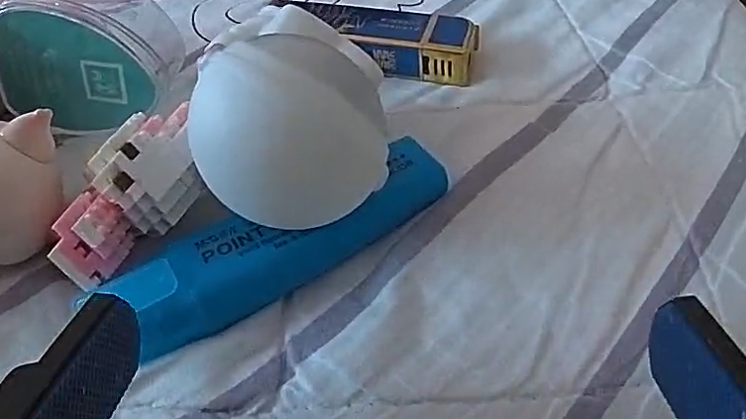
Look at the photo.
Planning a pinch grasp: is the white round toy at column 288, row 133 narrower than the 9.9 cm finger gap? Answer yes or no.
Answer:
Yes
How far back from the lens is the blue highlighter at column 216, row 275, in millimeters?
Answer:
I'd say 135 mm.
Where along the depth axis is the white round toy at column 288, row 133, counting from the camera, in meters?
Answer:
0.126 m from the camera.
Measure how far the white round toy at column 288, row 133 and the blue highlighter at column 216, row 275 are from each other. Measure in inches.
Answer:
That's roughly 1.5 in.
